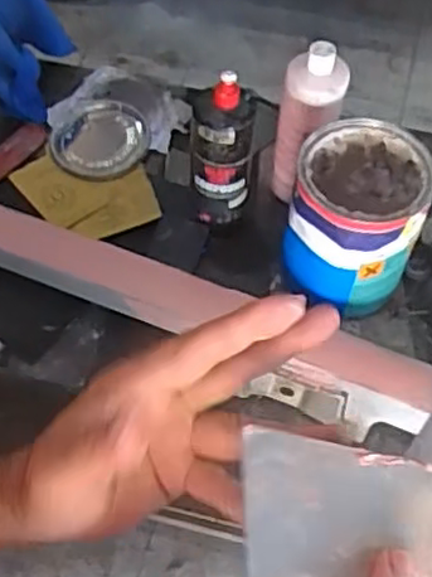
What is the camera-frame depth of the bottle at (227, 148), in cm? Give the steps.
Edges: (227, 71), (216, 225)
True size parallel to the image plane: about 19.8 cm
Size in pixels = sqrt((227 - 216)^2 + (225 - 71)^2) = 154 px
Focal length: about 790 px
Depth = focal length * true size / size in pixels = 790 * 19.8 / 154 = 101.6 cm
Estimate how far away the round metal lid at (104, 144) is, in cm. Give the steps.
Edges: (48, 141), (150, 141)
True size parallel to the image plane: about 15.7 cm
Size in pixels = 150 - 48 = 102 px
Depth = focal length * true size / size in pixels = 790 * 15.7 / 102 = 121.6 cm
